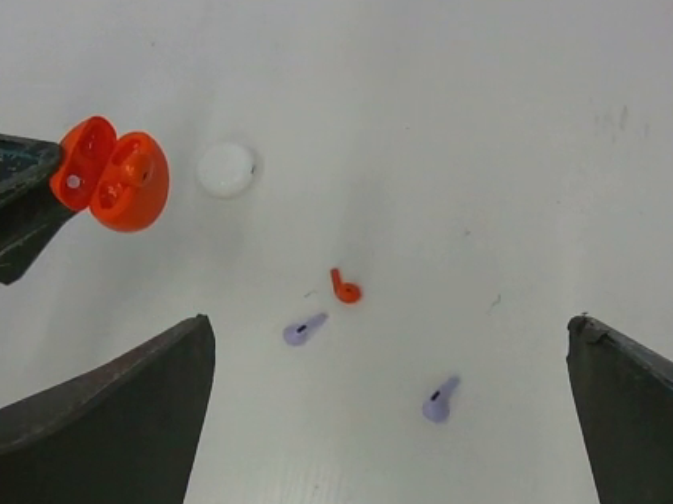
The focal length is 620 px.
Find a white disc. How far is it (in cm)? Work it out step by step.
Pixel: (225, 169)
Opposite edges: (196, 170), (254, 170)
Apparent size = 254 − 196 = 58 px
Real size ≈ 5.0 cm
Depth = focal length × real size ÷ apparent size = 620 × 5.0 ÷ 58 = 53.4 cm
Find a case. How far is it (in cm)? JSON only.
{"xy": [114, 174], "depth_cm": 28.9}
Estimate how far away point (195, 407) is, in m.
0.14
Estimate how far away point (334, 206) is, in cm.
49.1
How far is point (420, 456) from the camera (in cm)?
40.5
